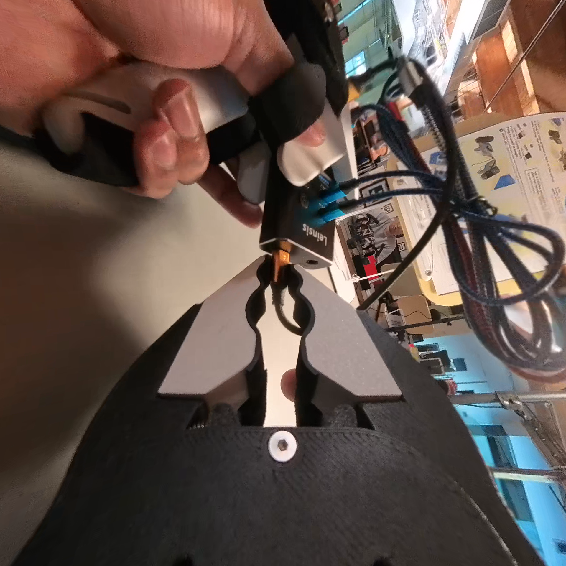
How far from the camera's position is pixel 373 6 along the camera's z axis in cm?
486.4

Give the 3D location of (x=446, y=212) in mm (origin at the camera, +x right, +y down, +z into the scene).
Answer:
(84, -36, 122)

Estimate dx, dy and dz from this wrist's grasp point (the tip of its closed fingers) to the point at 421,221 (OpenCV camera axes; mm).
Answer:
(280, -110, 325)

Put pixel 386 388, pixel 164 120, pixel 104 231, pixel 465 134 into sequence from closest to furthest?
pixel 386 388 → pixel 164 120 → pixel 104 231 → pixel 465 134

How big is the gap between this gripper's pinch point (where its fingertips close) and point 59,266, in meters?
0.107

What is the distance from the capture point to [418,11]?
4.555 metres

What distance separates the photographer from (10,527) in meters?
0.070

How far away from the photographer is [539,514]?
15.499 feet

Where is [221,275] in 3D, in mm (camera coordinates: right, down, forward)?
(-47, -6, 181)

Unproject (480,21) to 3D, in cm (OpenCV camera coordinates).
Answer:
(247.3, -326.1, 296.7)

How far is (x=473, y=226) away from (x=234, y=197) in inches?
5.45

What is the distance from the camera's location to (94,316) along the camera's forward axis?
10.2cm

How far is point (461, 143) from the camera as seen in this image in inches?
17.91

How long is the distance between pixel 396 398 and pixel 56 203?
5.81 inches

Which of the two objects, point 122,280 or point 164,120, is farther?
point 122,280

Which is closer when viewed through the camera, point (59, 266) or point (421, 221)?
point (59, 266)

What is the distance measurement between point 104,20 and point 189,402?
0.370 feet

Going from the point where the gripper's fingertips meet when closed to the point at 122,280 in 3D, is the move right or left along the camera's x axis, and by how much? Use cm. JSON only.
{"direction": "left", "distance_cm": 7.7}

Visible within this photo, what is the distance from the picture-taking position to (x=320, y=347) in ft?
0.260

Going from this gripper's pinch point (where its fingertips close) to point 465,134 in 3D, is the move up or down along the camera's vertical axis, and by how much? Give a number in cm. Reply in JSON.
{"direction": "up", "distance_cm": 27.1}

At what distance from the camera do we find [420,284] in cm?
48.5

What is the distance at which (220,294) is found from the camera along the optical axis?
0.103 metres

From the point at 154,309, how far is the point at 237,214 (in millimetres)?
80

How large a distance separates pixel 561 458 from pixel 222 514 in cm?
823.2

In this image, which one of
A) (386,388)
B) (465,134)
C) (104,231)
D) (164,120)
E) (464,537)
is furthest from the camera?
(465,134)

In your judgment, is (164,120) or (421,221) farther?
(421,221)

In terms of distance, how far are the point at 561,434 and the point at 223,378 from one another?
8.023 m
